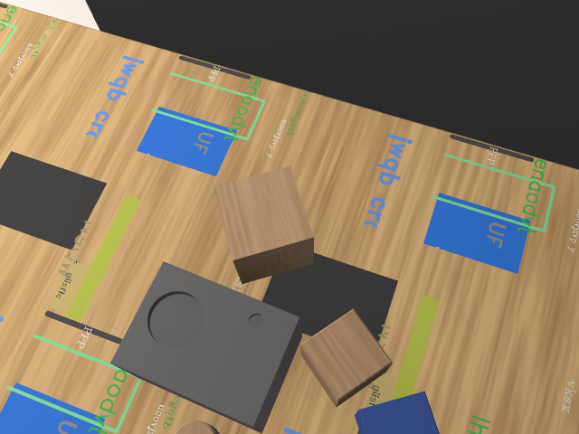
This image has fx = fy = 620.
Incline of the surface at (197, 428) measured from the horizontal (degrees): 1
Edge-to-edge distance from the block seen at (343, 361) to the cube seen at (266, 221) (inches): 1.8
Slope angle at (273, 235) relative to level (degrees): 0
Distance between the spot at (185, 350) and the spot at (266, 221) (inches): 3.5
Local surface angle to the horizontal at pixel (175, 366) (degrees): 0
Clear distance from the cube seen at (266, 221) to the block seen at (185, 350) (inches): 0.7
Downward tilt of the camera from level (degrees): 67
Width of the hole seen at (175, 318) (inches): 1.3
